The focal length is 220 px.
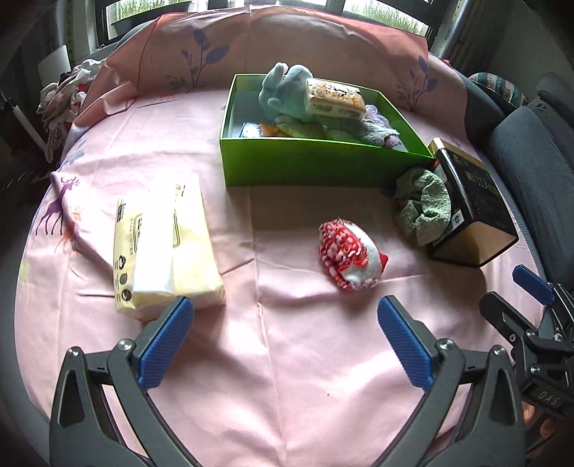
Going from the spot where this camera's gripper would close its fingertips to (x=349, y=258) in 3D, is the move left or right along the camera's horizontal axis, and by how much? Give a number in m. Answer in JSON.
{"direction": "right", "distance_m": 0.055}

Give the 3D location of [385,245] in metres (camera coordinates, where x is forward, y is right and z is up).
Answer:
(0.235, 0.111, -0.012)

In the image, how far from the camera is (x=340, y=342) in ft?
0.574

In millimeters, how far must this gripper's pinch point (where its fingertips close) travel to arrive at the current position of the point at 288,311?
63

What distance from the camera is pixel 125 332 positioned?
5.83 inches

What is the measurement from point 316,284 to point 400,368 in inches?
4.75

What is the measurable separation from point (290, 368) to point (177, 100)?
487mm

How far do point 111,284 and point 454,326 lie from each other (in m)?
0.382

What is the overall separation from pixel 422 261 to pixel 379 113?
0.281 meters

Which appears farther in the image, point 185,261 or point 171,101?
point 171,101

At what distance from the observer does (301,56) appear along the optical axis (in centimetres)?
39.2

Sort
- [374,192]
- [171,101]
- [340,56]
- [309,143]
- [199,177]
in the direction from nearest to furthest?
1. [309,143]
2. [199,177]
3. [374,192]
4. [171,101]
5. [340,56]

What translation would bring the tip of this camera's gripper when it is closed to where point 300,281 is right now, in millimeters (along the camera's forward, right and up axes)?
(71, 12, -8)

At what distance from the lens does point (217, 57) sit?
363mm

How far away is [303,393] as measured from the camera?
147 millimetres

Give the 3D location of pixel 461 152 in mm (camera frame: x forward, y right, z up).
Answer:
(229, 253, 120)

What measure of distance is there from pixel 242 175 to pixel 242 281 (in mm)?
117

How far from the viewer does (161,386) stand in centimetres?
13.1

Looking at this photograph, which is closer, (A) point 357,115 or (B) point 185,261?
(B) point 185,261

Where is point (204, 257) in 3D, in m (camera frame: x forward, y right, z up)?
(0.153, -0.061, -0.016)

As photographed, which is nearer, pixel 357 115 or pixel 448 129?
pixel 357 115

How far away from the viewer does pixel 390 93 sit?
1.504 ft

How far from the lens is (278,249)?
0.711ft

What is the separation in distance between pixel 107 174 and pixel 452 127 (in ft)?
2.943

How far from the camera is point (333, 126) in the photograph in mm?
245

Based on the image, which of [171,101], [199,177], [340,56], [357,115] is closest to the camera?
[357,115]

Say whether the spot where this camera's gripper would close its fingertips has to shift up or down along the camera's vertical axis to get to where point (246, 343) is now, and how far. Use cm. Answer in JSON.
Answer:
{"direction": "down", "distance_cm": 5.5}
